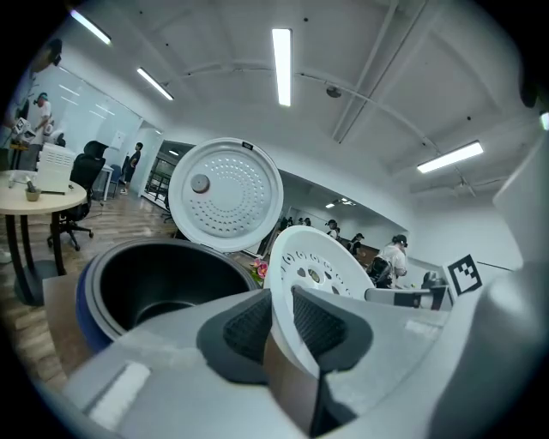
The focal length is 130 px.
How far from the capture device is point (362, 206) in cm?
276.3

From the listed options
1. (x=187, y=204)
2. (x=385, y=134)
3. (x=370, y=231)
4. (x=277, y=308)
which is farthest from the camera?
(x=370, y=231)

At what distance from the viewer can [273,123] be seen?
275.0cm

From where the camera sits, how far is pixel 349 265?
194 mm

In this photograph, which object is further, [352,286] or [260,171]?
[260,171]

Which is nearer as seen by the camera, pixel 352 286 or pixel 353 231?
pixel 352 286

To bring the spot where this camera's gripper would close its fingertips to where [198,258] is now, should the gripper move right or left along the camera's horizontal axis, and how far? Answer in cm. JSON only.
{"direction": "left", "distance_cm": 17.3}

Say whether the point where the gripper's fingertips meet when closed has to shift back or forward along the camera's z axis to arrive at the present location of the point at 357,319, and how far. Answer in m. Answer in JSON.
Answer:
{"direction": "back", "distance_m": 0.054}

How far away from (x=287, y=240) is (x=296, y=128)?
3.507m

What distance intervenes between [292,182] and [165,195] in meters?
4.671

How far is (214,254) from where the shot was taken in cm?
24.6

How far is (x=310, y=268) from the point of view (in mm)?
171

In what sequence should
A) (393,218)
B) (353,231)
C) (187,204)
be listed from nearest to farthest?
(187,204) < (393,218) < (353,231)

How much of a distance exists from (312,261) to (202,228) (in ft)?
0.813

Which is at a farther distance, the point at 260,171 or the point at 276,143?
the point at 276,143

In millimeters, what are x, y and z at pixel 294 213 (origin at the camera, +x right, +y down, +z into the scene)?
(606, -418, 5129)

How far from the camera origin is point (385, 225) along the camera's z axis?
3.612 meters

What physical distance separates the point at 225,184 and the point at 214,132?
12.955 feet

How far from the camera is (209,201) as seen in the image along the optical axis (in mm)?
274

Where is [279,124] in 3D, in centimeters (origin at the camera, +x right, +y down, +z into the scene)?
(-0.8, -244.4, 274.2)

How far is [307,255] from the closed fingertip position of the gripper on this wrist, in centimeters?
7.3

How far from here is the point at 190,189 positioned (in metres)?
0.257

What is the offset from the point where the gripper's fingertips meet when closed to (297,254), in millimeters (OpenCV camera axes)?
(15, -14, 52)

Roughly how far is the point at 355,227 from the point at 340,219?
0.753m

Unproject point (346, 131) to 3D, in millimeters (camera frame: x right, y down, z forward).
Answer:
(1409, -1953, 2227)

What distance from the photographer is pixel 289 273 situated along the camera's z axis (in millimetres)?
145

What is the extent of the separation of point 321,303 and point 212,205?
287 millimetres
